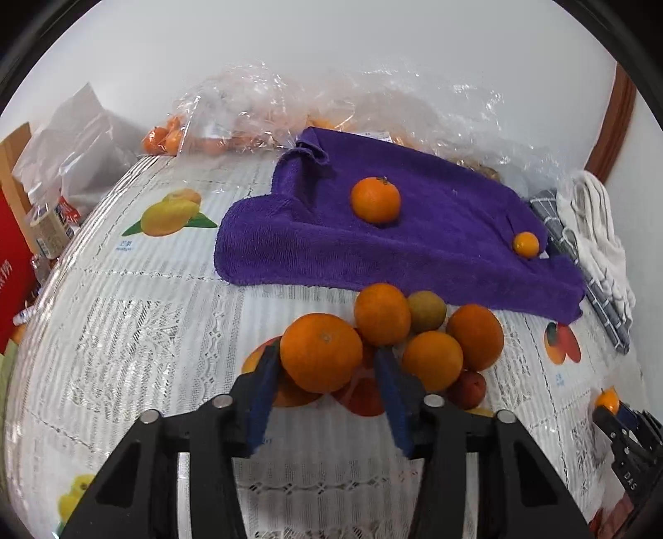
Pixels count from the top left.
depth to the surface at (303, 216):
0.148 meters.
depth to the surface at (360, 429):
0.112 meters.
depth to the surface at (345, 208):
0.215 meters.
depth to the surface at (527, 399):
0.132 meters.
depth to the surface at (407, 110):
0.303 meters.
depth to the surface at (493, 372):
0.144 meters.
